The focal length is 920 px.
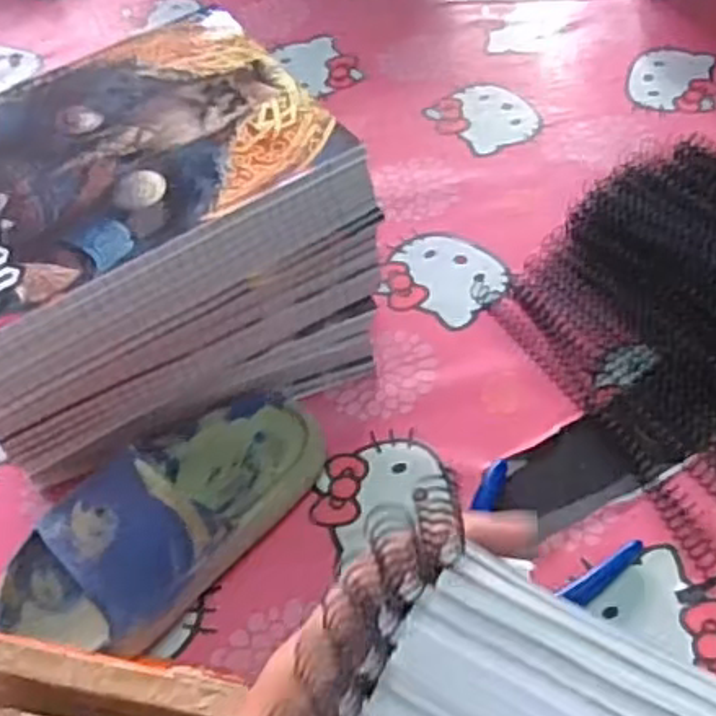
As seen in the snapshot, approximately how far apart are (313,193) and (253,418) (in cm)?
14.9

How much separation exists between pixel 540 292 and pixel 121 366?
0.26m

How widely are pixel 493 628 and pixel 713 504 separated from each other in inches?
10.48

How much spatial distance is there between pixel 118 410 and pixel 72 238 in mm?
98

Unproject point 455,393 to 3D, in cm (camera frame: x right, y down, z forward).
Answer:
(5.7, 2.1, 53.4)

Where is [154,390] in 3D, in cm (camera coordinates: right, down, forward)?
(-10.0, 1.6, 47.6)

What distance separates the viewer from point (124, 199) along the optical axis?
16.54 inches

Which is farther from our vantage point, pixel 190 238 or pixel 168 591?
pixel 168 591

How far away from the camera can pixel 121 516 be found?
1.483 ft

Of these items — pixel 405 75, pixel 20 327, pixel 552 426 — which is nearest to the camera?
pixel 20 327

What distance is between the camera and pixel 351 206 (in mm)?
443

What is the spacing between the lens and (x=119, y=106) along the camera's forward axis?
1.509 feet

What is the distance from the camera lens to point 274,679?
0.26m

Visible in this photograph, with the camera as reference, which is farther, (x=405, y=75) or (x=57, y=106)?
(x=405, y=75)

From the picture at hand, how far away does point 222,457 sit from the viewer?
0.51 m

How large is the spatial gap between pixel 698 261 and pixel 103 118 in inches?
13.23

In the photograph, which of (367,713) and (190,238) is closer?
(367,713)

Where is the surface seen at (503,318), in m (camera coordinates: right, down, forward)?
(0.090, -0.024, 0.564)

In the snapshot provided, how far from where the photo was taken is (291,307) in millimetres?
479

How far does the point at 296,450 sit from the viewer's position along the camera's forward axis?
510mm

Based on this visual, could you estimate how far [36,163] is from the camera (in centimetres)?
44.3

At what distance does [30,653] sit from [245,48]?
297 mm

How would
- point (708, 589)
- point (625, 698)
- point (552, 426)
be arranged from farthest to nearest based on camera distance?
point (552, 426) → point (708, 589) → point (625, 698)
